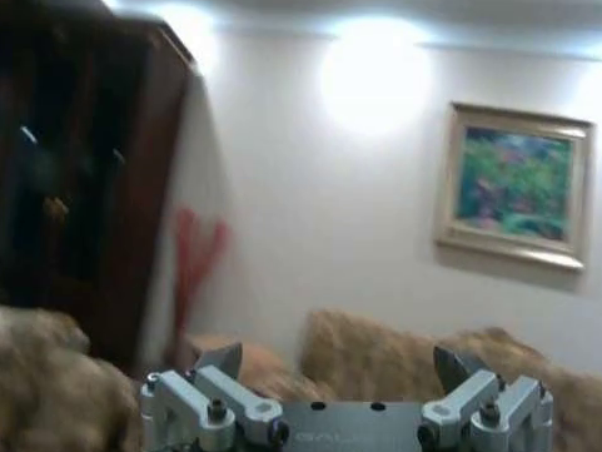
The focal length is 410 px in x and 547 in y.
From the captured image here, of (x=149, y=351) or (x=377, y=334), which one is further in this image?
(x=149, y=351)

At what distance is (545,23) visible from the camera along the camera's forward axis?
2.402m

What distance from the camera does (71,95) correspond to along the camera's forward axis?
2713mm

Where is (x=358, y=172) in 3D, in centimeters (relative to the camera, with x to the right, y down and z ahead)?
(37.1, -25.9, 258.5)

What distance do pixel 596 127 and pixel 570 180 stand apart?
0.277 m

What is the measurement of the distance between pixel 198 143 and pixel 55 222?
963 mm

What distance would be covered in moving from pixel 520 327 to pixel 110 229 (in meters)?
2.414

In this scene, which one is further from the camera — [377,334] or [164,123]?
[164,123]

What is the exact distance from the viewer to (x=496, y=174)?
7.705ft

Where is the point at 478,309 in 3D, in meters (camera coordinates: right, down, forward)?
(1.019, 0.360, 2.282)

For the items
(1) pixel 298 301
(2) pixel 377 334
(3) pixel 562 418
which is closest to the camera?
(3) pixel 562 418

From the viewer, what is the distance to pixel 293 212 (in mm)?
2655

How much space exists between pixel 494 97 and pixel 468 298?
94.2 centimetres

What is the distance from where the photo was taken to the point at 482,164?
237.3 cm

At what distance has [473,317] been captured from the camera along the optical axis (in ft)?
7.489

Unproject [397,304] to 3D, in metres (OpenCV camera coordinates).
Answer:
(0.576, 0.351, 2.400)

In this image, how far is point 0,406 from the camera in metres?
1.093

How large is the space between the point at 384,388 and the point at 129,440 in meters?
1.207

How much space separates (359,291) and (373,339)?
1.257 feet

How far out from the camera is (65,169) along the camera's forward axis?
263.2 cm

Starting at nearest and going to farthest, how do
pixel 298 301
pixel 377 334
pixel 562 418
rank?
pixel 562 418, pixel 377 334, pixel 298 301

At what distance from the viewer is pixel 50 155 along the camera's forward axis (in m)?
2.679

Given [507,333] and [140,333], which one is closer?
[507,333]
